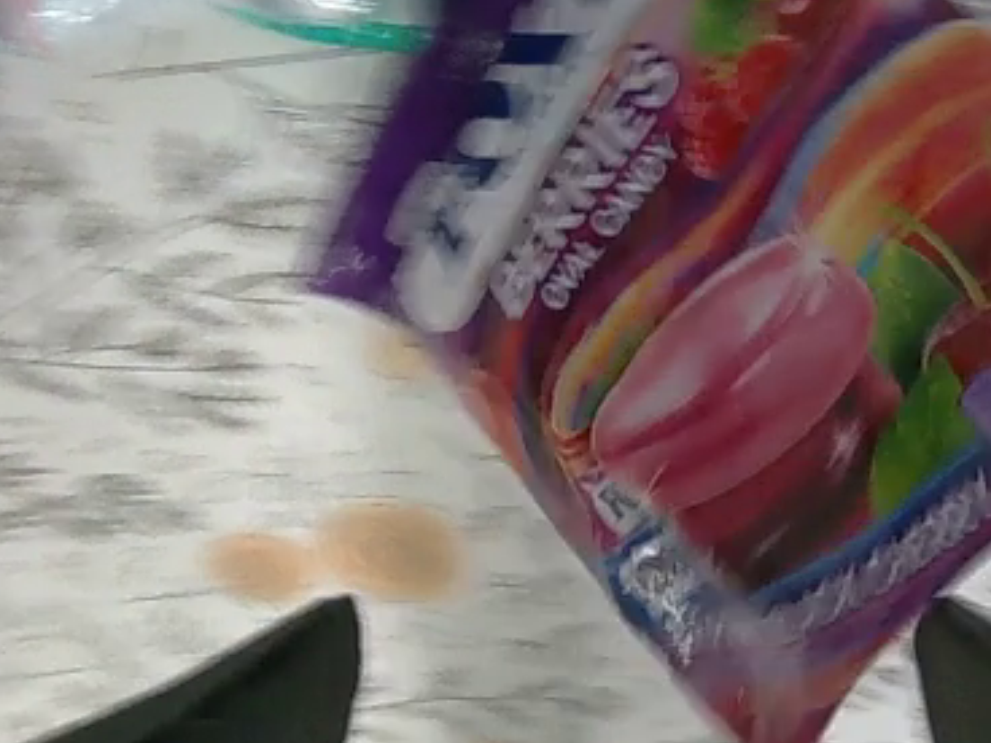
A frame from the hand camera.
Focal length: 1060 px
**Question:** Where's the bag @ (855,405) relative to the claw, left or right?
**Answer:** Right.

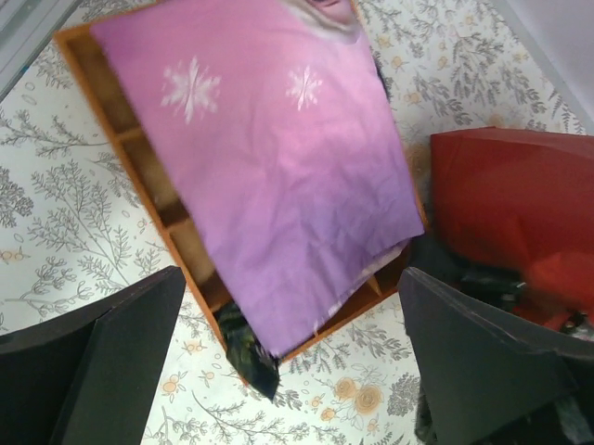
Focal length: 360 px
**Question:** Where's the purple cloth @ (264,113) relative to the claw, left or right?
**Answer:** Left.

